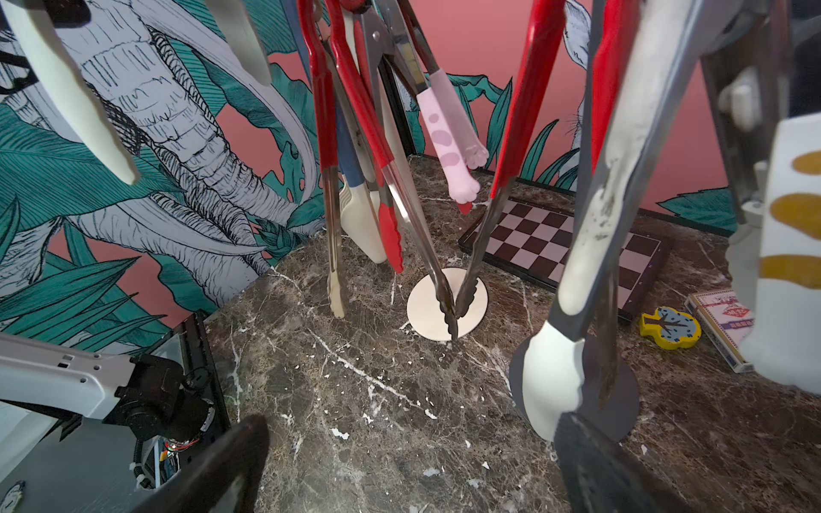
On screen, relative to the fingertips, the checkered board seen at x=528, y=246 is higher.
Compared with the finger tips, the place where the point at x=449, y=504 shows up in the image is lower.
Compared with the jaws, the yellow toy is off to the right.
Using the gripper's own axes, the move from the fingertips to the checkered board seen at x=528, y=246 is 20 cm right, 10 cm down and 38 cm forward.
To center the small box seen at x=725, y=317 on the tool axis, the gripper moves 37 cm right and 11 cm down.
